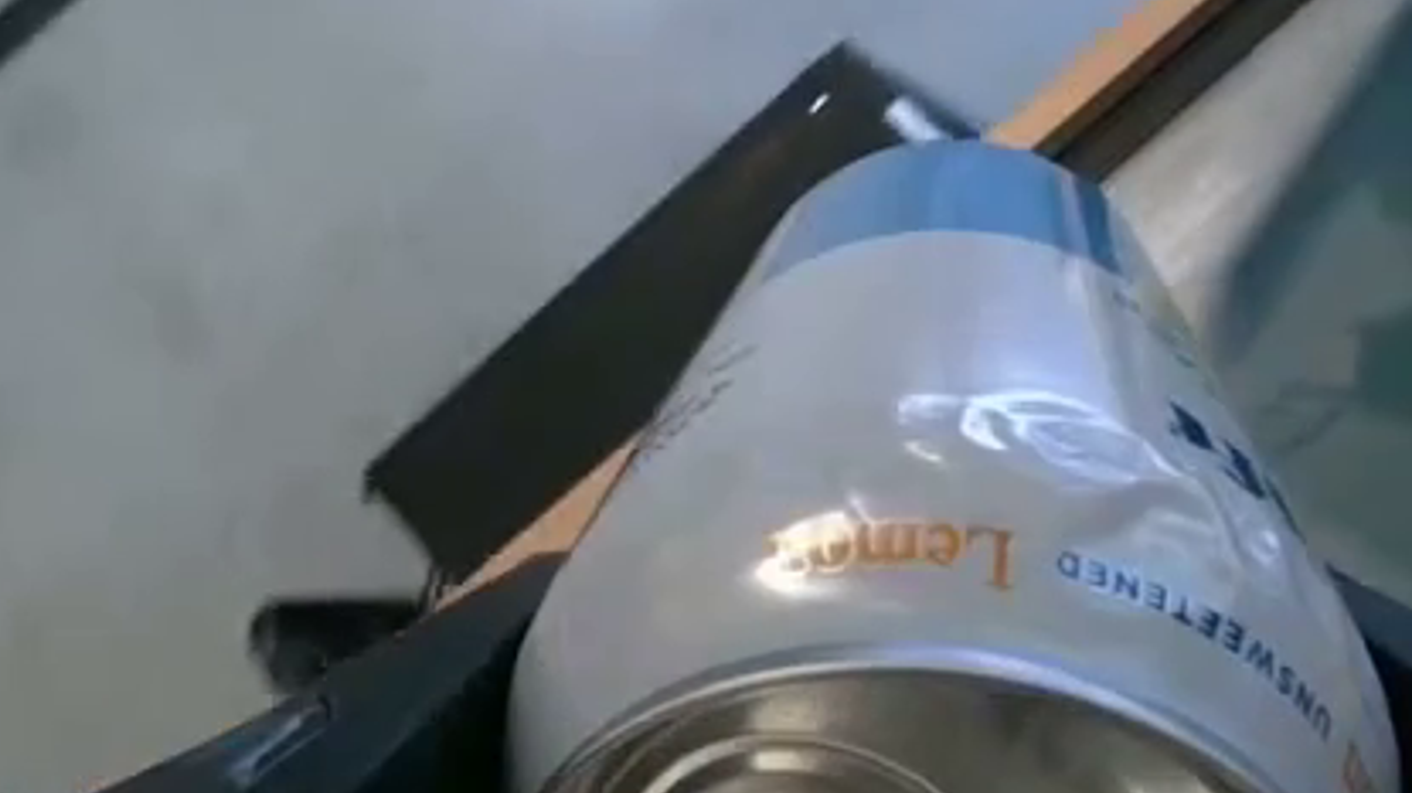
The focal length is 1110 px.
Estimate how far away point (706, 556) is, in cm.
7.6
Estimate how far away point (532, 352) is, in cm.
78.1
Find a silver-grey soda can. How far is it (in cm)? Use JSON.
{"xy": [954, 760], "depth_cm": 7.1}
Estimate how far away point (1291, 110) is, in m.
0.361
